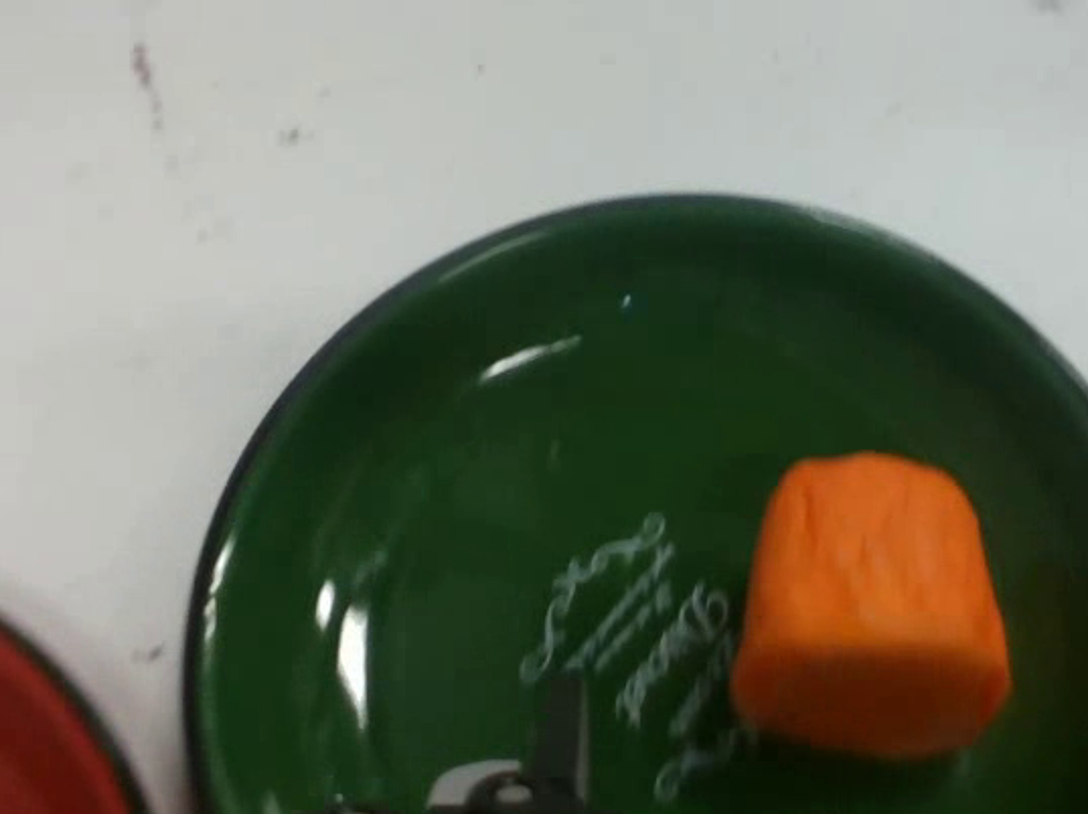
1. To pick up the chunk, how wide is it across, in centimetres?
~5.2 centimetres
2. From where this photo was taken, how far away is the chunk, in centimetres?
~24.0 centimetres
